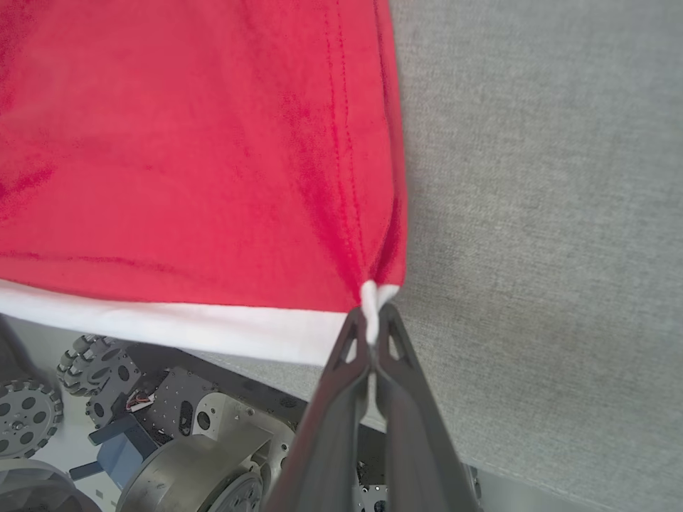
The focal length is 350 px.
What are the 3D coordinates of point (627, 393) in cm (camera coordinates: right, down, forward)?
(9.3, 4.5, 10.7)

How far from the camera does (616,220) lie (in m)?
0.102

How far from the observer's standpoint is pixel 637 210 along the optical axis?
99 mm

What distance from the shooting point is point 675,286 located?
0.097 metres

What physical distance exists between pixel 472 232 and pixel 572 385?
0.203 feet

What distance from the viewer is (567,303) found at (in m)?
0.110

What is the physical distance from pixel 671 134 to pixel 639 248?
0.114ft

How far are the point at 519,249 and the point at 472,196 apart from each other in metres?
0.024

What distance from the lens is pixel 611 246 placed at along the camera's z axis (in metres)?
0.103

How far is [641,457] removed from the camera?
107 mm

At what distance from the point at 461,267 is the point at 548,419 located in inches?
2.41

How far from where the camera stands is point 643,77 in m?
0.095

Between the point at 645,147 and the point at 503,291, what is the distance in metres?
0.061

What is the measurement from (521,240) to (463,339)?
0.041 metres

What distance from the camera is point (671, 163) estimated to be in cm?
9.5

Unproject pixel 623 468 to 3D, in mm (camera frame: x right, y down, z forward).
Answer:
(95, 72, 110)

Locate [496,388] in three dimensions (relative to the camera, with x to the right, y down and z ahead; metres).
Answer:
(0.056, 0.048, 0.123)

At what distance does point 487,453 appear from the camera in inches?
4.99
